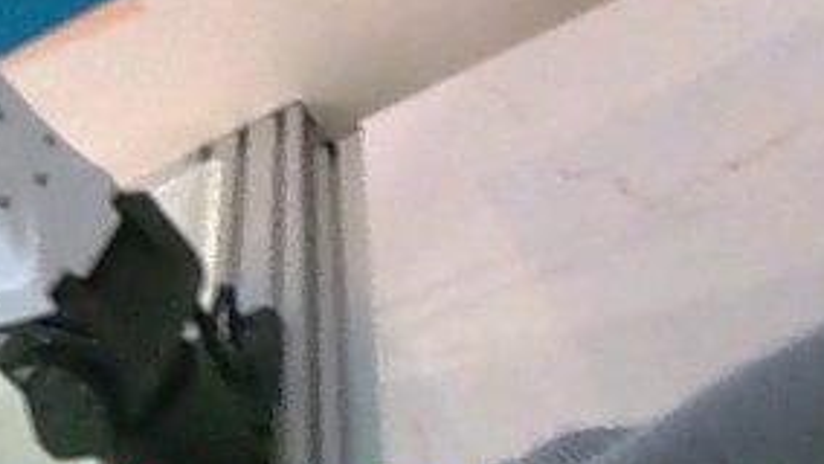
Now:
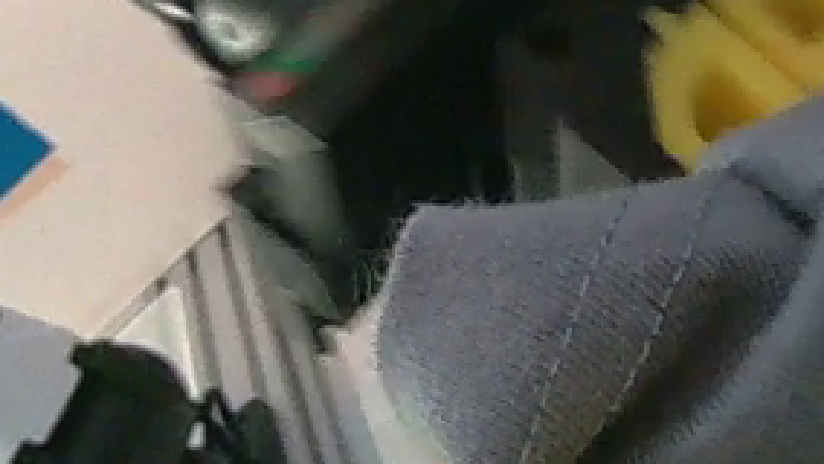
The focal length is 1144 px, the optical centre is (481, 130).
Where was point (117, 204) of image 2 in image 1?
[184, 59]
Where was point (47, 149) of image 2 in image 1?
out of view
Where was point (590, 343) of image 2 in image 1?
moved
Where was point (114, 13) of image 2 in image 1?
out of view
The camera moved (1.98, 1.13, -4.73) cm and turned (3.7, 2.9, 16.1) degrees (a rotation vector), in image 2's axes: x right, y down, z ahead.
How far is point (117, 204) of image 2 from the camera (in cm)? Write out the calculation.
Match in image 1: (184, 59)
Lens distortion: small
Without the rotation = (184, 59) rotated by (-3.7, -2.9, -16.1) degrees = (124, 226)
Parallax in y = 226 − 204 = 22 px
Pixels from centre = 226 − 130 = 96 px
Depth = (focal length × move down − pixels from centre × move ahead) ÷ parallax = (1144 × 1.13 − 96 × (-4.73)) ÷ 22 = (1292.72 − (-454.08)) ÷ 22 = 1746.8 ÷ 22 = 79.4 cm
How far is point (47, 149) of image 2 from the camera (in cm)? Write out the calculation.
Match in image 1: out of view, so can't triangulate
Depth ≈ 75.6 cm
